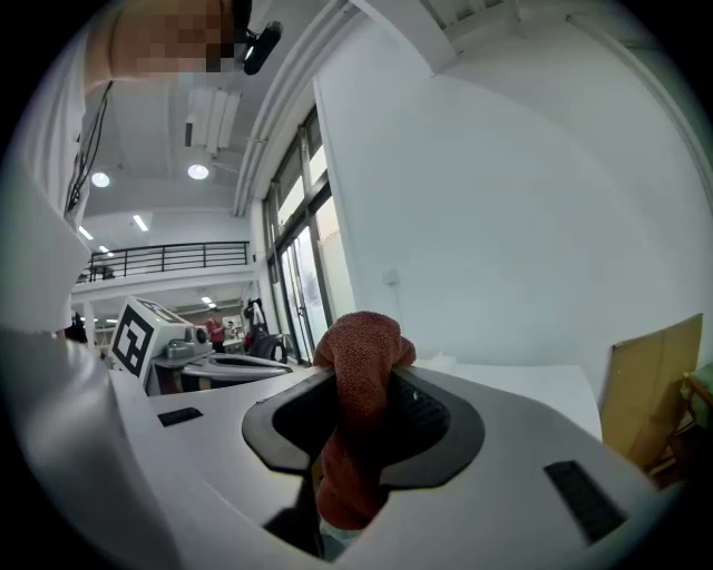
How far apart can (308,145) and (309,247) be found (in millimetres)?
1952

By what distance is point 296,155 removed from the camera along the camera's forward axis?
273.8 cm

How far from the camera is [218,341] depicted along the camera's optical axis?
3.062 metres

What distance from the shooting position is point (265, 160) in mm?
3145

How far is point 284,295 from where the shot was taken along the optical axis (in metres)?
3.368

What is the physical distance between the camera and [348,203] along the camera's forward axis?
122.8 cm

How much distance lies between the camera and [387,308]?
108.0cm

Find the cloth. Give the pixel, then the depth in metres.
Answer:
(360,333), 0.097 metres

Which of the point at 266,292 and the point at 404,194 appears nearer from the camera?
the point at 404,194

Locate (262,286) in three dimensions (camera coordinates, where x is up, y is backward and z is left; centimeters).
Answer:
(-4.8, -401.0, 264.8)

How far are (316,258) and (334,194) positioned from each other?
41.44 inches

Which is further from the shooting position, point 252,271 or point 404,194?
point 252,271

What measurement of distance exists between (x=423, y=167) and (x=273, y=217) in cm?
406.9

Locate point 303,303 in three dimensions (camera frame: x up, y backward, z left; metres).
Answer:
(-0.312, -2.725, 1.011)

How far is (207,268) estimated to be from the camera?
3857 millimetres

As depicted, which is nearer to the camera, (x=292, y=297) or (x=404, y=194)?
(x=404, y=194)

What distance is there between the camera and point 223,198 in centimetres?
406.2

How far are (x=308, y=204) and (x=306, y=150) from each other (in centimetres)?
124.8
